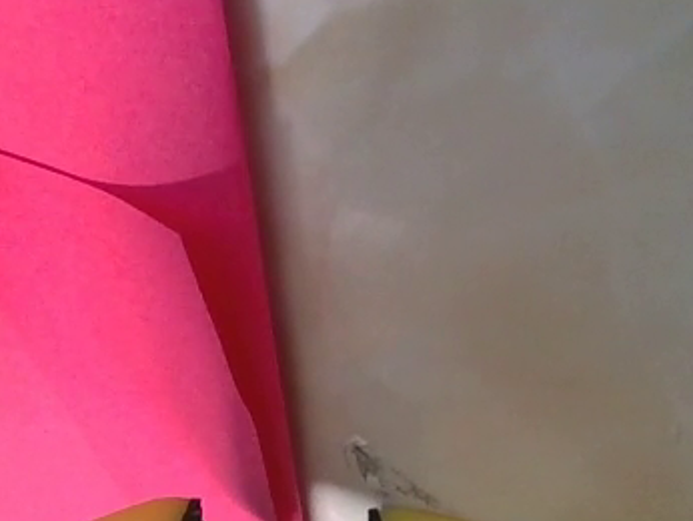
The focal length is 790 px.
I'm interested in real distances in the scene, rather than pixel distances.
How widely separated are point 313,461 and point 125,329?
32 mm

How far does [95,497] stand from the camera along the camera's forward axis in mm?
134

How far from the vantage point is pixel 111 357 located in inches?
4.41

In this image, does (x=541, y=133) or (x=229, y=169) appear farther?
(x=229, y=169)

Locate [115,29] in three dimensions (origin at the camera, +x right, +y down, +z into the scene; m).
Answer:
(-0.025, -0.025, 0.084)

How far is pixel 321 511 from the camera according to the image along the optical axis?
9.8 centimetres

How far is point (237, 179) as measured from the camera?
8.2cm

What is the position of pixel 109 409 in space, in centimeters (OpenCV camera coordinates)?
(-3.6, 2.3, 11.8)

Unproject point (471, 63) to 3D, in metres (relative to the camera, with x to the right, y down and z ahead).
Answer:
(0.010, -0.016, 0.063)

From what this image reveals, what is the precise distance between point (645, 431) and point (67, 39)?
7.3 centimetres

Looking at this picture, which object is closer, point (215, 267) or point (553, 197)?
point (553, 197)

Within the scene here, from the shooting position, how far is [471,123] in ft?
0.214

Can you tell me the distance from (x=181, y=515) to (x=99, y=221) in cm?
3.9

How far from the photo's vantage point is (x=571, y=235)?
0.064 meters

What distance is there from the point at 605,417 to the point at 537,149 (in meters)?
0.024

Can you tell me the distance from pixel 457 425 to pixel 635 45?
40mm

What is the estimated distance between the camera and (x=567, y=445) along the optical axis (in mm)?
73

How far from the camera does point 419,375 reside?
80mm

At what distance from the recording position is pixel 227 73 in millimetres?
77
